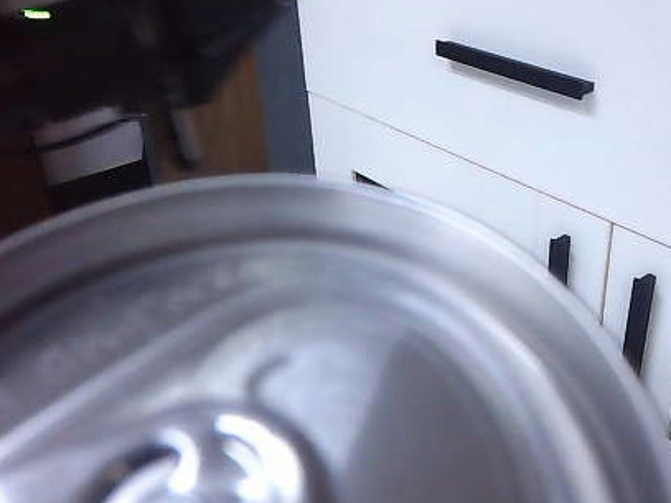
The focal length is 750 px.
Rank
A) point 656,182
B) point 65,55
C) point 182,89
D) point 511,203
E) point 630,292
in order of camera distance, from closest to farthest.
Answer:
1. point 65,55
2. point 182,89
3. point 656,182
4. point 630,292
5. point 511,203

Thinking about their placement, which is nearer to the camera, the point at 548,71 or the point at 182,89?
the point at 182,89

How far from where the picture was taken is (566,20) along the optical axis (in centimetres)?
50.6

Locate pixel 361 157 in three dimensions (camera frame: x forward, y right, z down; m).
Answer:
(0.787, 0.028, -0.099)

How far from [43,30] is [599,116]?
1.163ft

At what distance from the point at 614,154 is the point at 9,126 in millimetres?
379

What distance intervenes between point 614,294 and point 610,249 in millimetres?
38

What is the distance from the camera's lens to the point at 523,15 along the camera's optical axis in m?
0.537

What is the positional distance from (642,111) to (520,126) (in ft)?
0.376

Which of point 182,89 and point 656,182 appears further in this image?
point 656,182

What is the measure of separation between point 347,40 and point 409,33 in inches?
3.94

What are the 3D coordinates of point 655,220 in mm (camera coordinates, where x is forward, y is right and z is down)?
(506, 224, -22)

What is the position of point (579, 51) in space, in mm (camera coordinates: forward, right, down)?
(508, 171, -140)

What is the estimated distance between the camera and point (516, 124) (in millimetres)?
583

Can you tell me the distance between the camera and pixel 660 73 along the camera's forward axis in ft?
1.510

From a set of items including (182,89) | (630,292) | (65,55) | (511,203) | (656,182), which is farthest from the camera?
(511,203)

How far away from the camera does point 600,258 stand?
1.841 ft

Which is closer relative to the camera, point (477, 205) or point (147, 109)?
point (147, 109)

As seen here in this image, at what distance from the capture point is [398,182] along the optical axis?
750 millimetres

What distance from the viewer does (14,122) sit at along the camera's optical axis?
0.376 metres

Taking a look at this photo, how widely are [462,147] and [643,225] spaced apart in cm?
18.6

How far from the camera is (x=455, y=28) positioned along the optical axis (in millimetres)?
601

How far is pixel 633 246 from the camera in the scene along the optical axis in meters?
0.531
